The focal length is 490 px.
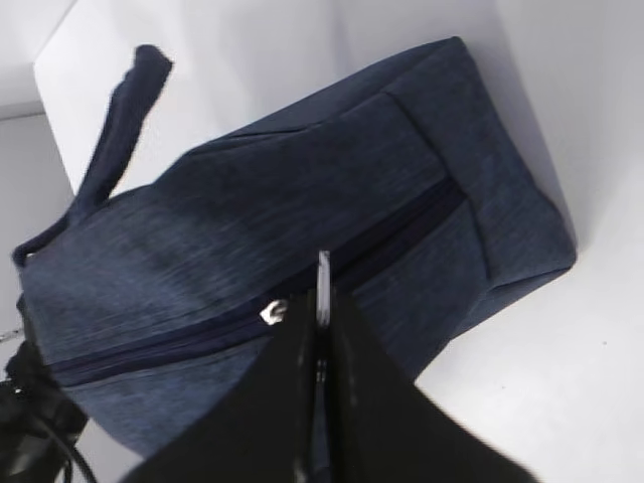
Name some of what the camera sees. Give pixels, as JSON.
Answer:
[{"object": "metal ring", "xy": [324, 286]}, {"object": "zipper", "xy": [251, 327]}]

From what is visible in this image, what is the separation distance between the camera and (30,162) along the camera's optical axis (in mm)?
929

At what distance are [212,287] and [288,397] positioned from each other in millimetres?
81

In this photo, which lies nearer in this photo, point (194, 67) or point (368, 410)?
point (368, 410)

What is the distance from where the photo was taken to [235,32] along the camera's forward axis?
388 millimetres

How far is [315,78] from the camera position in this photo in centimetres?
34.4

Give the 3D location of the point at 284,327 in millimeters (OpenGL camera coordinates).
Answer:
(-8, -21, -98)

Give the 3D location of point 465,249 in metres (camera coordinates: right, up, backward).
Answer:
(0.058, -0.010, -0.202)

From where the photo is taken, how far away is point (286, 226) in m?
0.160

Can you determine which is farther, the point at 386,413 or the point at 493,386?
the point at 493,386

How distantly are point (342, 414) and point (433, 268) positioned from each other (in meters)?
0.121

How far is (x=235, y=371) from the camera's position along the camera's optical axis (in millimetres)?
154

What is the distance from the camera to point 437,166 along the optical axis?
0.675 ft

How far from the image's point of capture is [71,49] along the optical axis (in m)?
0.625

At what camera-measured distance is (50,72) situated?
0.703 m

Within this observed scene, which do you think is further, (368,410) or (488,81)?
(488,81)

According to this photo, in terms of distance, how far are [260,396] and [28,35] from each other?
741 millimetres

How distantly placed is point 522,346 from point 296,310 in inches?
8.90
